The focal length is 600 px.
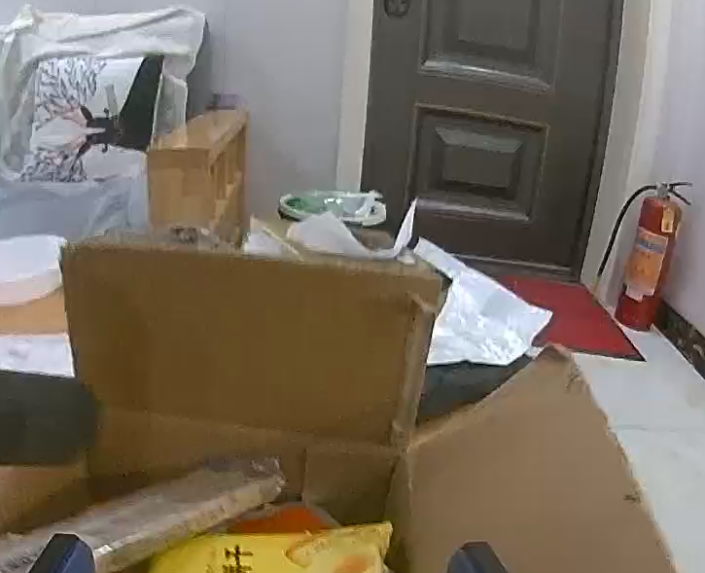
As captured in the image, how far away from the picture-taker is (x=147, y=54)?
152.0 centimetres

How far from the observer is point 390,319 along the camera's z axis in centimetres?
19.7

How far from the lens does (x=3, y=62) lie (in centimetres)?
148.6

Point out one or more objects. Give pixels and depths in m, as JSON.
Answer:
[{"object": "fire extinguisher", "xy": [651, 257], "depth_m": 1.811}, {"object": "dark door", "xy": [490, 14], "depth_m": 1.919}, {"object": "open cardboard box", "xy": [539, 510], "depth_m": 0.143}]

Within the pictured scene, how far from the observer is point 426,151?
6.879ft

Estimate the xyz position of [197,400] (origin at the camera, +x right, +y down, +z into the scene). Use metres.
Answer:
(-0.055, 0.040, 0.207)

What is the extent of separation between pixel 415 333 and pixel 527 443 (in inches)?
2.14

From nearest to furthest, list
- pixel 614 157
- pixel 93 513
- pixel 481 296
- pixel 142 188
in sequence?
pixel 93 513, pixel 481 296, pixel 142 188, pixel 614 157

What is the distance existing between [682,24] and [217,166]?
1.66 m

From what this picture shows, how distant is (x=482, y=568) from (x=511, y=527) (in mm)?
54

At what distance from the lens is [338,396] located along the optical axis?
0.680 ft

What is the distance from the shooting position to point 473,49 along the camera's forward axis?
196.8 cm

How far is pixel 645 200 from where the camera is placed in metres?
1.82

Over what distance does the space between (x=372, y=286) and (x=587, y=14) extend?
2.19 metres

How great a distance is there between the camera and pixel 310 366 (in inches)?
7.97

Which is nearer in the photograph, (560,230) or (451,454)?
(451,454)

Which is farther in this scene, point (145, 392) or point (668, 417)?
point (668, 417)

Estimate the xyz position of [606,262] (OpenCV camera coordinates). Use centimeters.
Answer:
(93.9, -11.9, 208.3)
